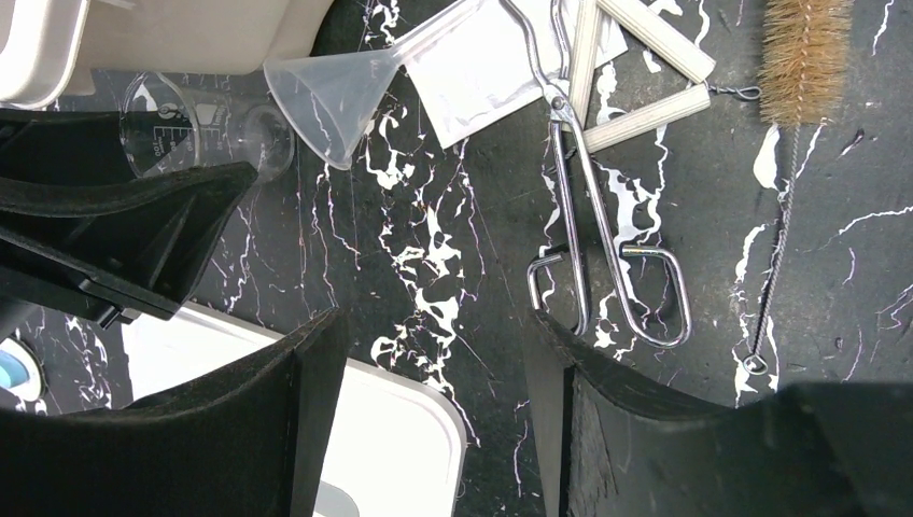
Q1. If this photo were mirrored left-to-right, would the white packet near (471, 74) then appear to the right of the tan-bristled brush near (806, 24)? Format: JSON
A1. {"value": "yes"}

Q2. If only the tan-bristled brush near (806, 24) can be moved, which way, right or left, should it go in the camera image to line up with the gripper? Format: JSON
A2. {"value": "left"}

